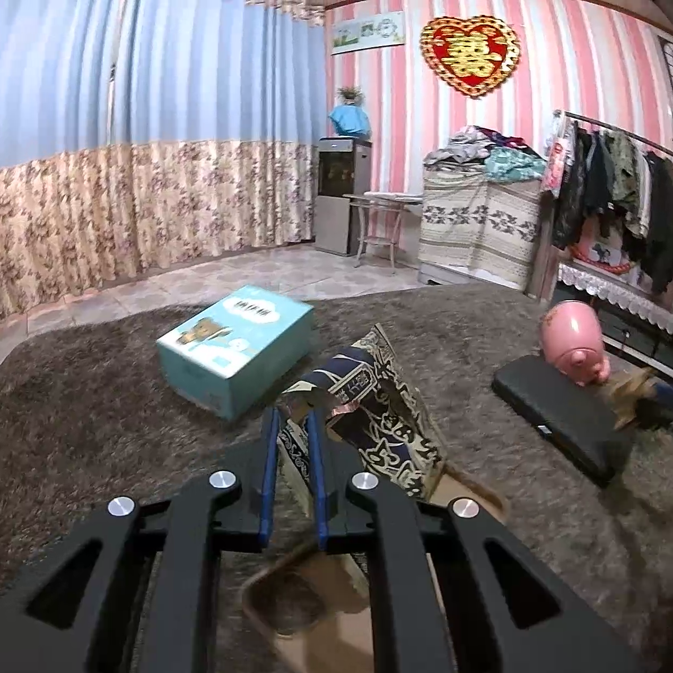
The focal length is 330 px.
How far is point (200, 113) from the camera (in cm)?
186.5
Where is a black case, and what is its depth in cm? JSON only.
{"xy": [556, 420], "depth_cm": 18.9}
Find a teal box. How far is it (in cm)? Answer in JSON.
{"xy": [223, 357], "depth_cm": 21.2}
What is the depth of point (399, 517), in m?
0.06
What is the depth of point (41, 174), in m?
1.32
